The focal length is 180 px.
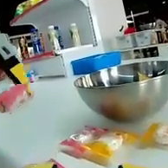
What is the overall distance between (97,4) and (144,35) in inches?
40.11

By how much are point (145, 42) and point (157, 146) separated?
2.608 meters

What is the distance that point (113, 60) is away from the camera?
1.121m

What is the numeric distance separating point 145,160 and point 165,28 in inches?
101.11

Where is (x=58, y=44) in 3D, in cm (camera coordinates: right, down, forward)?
(-16.9, -26.0, 118.4)

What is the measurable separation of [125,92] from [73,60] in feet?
2.968

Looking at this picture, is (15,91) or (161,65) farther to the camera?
(161,65)

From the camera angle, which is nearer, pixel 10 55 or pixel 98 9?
pixel 10 55

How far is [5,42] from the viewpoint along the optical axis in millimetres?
268

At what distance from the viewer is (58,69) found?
44.60 inches

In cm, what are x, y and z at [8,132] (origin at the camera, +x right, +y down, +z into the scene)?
(-17.9, 11.6, 39.5)

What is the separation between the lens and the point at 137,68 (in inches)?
15.91

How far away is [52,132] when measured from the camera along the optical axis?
0.358m

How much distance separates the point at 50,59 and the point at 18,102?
980 millimetres

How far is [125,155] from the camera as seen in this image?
0.231 meters

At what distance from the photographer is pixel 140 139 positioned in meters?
0.253

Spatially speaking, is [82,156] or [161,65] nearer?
[82,156]

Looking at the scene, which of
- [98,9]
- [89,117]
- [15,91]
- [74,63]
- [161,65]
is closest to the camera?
[15,91]

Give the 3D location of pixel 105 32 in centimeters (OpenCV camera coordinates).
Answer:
(36.7, -89.2, 306.7)

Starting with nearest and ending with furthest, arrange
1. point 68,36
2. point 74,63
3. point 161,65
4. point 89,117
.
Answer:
1. point 161,65
2. point 89,117
3. point 74,63
4. point 68,36

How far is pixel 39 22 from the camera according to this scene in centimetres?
155.8

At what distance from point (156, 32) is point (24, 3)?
1861mm

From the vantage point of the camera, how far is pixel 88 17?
4.149ft
